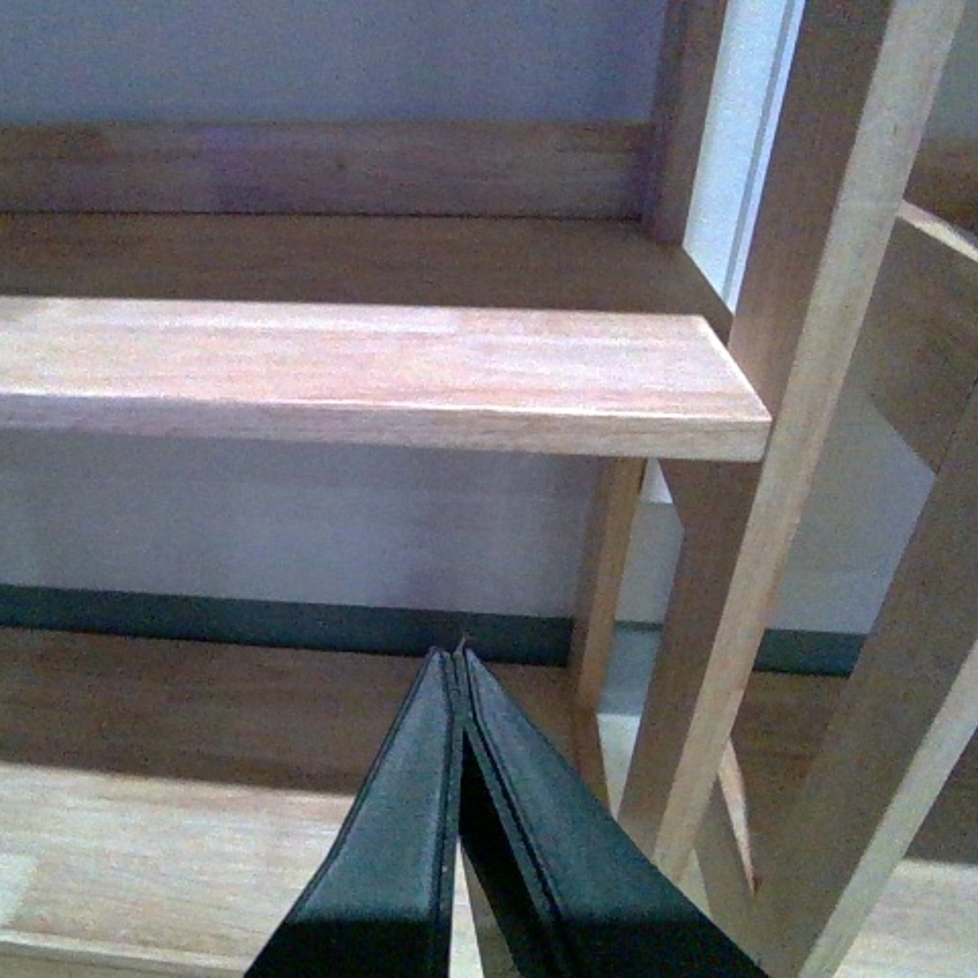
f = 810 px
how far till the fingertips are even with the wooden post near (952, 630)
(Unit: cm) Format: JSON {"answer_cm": 19.3}
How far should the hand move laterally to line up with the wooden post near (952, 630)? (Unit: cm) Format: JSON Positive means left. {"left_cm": -23.5}
